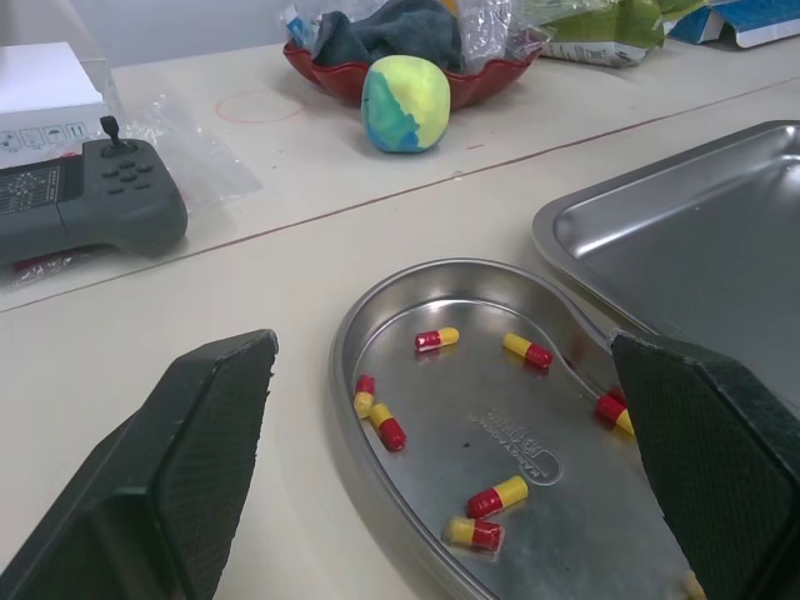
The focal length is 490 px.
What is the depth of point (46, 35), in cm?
33.6
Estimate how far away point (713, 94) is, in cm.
47.8
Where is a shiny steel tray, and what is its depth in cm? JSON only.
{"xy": [484, 419], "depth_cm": 19.6}
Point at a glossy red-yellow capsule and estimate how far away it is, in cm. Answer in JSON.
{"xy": [495, 499], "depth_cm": 16.4}
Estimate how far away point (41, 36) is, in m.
0.334
